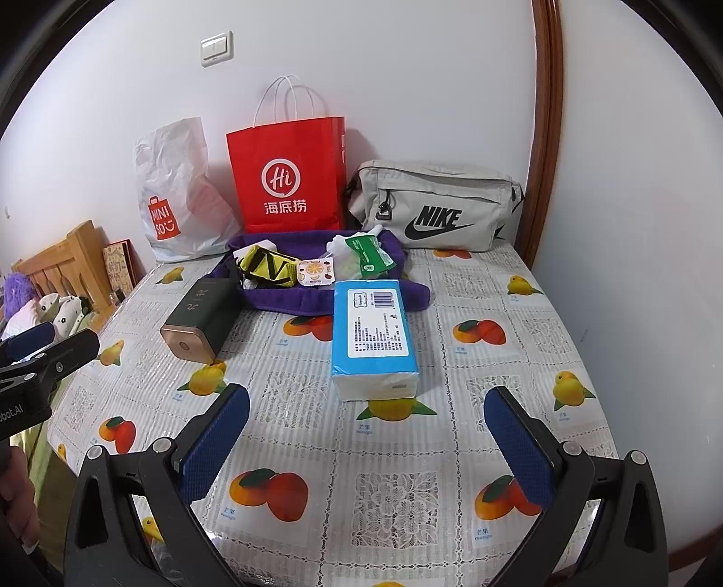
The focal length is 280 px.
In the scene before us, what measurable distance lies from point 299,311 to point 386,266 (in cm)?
14.8

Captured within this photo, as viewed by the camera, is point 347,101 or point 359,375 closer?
point 359,375

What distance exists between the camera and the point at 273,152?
0.472m

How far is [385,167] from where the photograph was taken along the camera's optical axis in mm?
507

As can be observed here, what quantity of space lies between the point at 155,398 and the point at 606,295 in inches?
31.21

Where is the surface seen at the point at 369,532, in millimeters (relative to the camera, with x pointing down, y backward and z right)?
(203, -191, 2)

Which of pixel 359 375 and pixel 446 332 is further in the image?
pixel 446 332

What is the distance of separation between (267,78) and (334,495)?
0.778 metres

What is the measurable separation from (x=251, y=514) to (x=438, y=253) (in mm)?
552

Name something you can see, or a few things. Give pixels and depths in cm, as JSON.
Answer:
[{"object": "blue tissue pack", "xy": [373, 337], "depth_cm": 30.6}, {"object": "table", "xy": [452, 452], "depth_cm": 25.2}]

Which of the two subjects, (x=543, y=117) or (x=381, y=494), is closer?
(x=381, y=494)

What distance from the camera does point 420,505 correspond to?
0.691 feet

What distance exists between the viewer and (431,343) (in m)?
0.375

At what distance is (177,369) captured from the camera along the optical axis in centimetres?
33.3

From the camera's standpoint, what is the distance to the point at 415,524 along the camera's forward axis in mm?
196

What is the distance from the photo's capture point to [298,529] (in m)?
0.190

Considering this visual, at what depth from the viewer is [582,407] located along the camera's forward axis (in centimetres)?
27.0

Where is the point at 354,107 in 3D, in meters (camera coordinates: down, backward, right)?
(-0.456, -0.517, -0.030)
